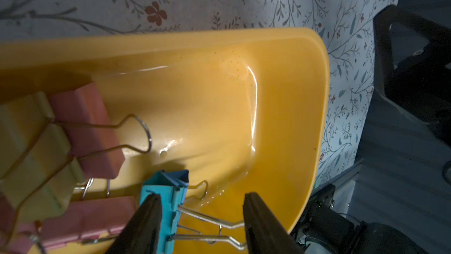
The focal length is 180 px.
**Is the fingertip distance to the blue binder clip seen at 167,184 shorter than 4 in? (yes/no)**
Yes.

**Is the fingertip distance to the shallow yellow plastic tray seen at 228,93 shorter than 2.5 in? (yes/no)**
No.

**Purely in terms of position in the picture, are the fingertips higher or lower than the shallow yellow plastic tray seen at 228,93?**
Lower.

